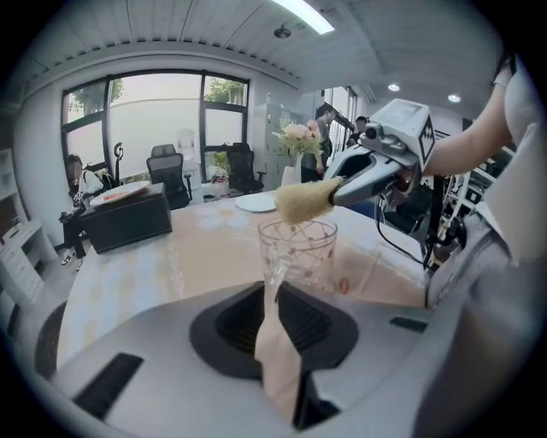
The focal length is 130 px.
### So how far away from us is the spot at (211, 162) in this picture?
The picture puts the spot at (211, 162) at a depth of 2.2 metres.

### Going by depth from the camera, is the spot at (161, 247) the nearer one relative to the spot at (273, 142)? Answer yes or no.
Yes

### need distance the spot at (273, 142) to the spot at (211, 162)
The straight-line distance between the spot at (273, 142) and the spot at (211, 162) is 1.2 metres.

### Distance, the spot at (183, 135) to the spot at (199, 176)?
Measured point to point, the spot at (183, 135) and the spot at (199, 176) are 0.6 metres apart.

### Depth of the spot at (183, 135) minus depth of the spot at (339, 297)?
Seen from the camera, the spot at (183, 135) lies further off than the spot at (339, 297) by about 1.3 metres.

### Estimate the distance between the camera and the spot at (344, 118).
The spot at (344, 118) appears at a camera distance of 3.5 metres.

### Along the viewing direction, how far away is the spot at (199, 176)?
The spot at (199, 176) lies at roughly 1.7 metres from the camera.

